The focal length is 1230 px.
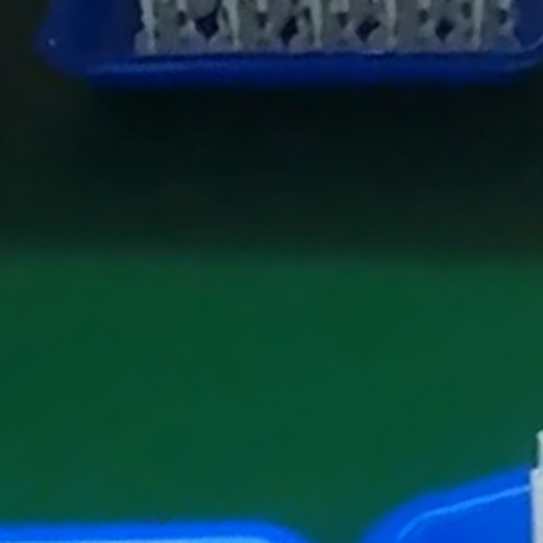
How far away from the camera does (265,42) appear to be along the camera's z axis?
594 mm

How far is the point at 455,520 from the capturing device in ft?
1.232

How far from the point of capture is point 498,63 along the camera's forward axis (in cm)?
58.3

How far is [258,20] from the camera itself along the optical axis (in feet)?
1.955

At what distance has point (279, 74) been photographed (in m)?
0.585

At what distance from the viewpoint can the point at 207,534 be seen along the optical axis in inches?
14.82

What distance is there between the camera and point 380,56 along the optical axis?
0.577 m

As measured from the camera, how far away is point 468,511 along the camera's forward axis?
1.235 feet

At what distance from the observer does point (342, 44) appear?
0.593 meters
